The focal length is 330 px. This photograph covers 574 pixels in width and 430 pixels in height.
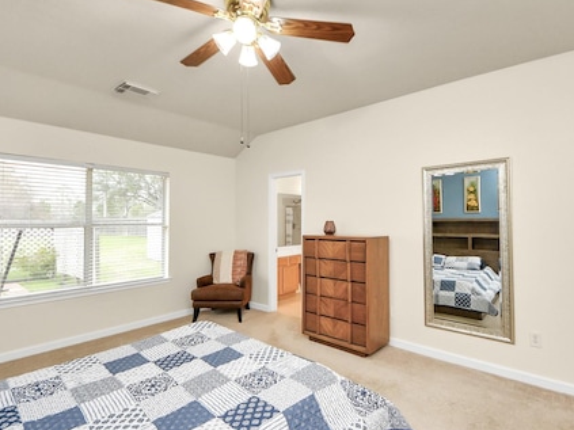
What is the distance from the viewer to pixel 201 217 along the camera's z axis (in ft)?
16.7

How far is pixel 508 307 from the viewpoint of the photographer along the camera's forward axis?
2.69 metres

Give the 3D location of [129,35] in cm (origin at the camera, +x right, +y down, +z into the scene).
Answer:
(-111, -129, 244)

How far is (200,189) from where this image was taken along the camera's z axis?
5087 millimetres

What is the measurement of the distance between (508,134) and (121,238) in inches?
178

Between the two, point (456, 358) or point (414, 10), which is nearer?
point (414, 10)

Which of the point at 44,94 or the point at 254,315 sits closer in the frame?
the point at 44,94

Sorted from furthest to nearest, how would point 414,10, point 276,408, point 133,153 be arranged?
point 133,153, point 414,10, point 276,408

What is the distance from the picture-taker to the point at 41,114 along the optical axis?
142 inches

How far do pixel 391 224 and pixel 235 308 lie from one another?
2.40 meters

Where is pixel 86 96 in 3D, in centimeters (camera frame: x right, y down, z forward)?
(-201, -120, 350)

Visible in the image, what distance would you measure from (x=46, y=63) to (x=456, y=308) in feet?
13.8

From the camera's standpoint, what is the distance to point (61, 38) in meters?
2.52

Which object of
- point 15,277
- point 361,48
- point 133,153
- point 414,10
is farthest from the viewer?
point 133,153

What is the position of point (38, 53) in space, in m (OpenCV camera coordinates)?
(-1.92, -1.26, 2.73)

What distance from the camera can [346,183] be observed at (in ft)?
12.9

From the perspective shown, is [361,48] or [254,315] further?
[254,315]

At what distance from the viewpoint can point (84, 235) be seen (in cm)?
409

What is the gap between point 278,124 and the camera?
14.7 feet

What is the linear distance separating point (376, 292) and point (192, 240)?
9.45 ft

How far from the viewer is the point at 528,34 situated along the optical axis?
222 cm

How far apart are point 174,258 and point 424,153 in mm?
3599

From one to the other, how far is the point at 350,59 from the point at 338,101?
36.2 inches
